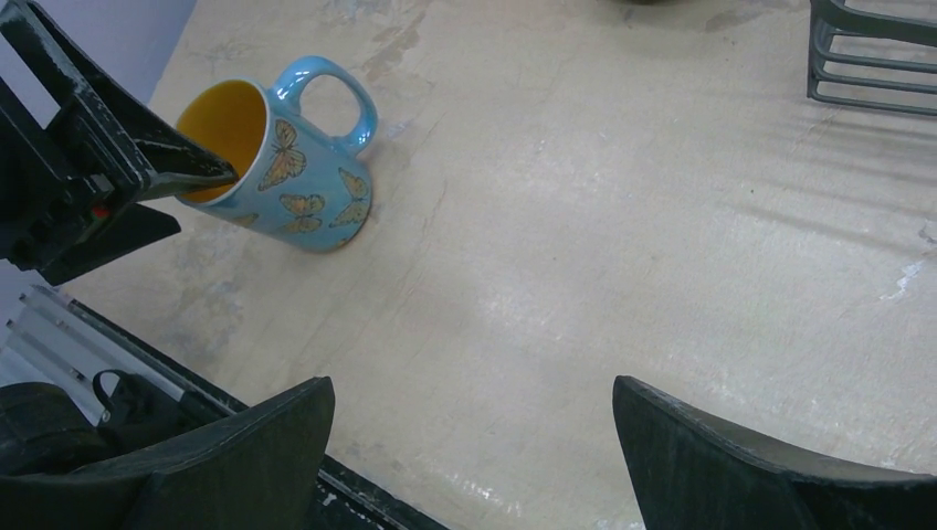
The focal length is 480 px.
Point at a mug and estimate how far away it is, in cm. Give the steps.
Pixel: (297, 198)
Edges: (267, 235), (281, 75)
Size in the image = √((281 - 267)² + (235 - 75)²) = 161 px
Real size ≈ 10.2 cm
Distance from the camera = focal length × real size / size in the image = 480 × 10.2 / 161 = 30.4 cm
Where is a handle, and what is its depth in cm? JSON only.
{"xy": [311, 66], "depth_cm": 29.7}
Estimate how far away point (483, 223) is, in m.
0.34
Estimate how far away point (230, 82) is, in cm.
29.4
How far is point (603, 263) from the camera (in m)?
0.30
